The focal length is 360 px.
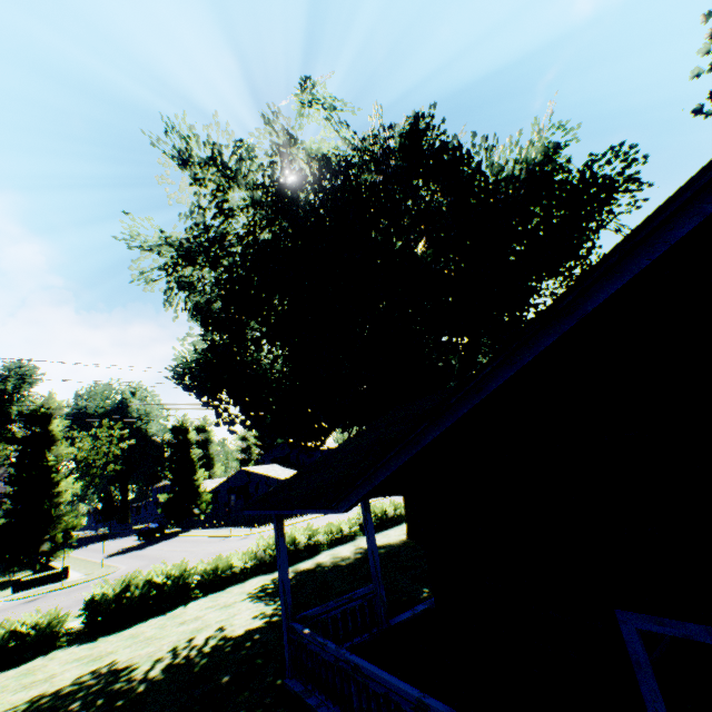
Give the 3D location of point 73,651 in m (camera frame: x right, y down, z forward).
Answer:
(-9.10, 9.53, 11.48)

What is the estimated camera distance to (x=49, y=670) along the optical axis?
10352 mm

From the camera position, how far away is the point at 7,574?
33875 mm

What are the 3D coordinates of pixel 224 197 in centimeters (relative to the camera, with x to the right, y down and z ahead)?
(-664, -798, 1792)

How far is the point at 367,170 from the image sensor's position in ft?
57.5

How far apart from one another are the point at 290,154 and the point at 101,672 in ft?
69.8

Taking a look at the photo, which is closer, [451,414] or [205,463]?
[451,414]

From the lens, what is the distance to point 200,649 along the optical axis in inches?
393

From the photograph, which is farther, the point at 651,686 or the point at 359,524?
the point at 359,524

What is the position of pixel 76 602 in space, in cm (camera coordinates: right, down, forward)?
(-1416, 1247, 1802)

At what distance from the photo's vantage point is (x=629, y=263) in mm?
2387

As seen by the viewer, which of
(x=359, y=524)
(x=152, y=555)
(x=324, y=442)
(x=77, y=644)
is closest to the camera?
(x=77, y=644)

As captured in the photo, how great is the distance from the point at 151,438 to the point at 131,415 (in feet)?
20.7

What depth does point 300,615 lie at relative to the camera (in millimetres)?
7883

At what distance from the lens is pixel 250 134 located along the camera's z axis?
58.9 ft

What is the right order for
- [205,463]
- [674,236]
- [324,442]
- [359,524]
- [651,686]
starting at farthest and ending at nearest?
[205,463]
[359,524]
[324,442]
[651,686]
[674,236]

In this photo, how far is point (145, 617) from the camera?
13.6m

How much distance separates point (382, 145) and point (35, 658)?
25020 mm

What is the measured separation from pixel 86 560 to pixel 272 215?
36.8 m

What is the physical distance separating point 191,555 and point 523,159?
32141 millimetres

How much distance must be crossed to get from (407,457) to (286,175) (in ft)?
63.2

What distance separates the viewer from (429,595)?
35.9 feet

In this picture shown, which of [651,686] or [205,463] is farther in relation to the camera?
[205,463]
